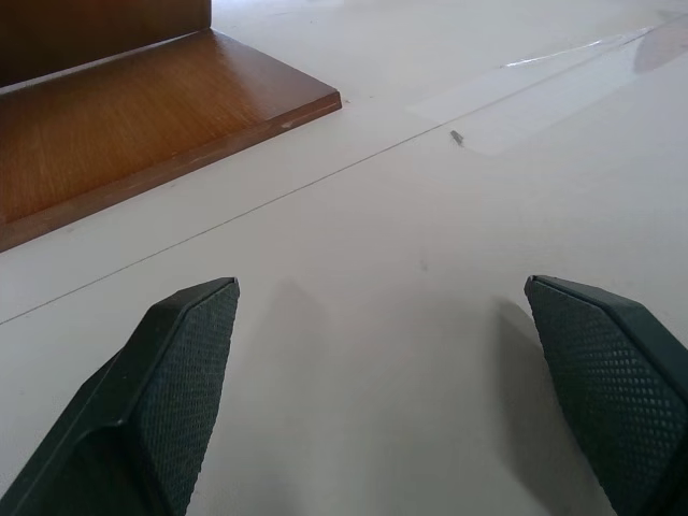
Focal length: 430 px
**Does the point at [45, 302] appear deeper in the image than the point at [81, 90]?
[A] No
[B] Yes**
[A] No

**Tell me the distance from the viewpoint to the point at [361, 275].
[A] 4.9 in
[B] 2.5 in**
[A] 4.9 in

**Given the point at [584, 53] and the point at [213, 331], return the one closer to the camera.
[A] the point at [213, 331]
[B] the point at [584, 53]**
[A] the point at [213, 331]

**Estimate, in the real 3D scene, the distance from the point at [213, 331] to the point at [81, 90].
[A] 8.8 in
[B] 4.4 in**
[A] 8.8 in

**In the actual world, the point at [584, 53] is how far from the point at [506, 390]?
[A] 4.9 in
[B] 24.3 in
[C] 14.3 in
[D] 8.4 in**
[D] 8.4 in

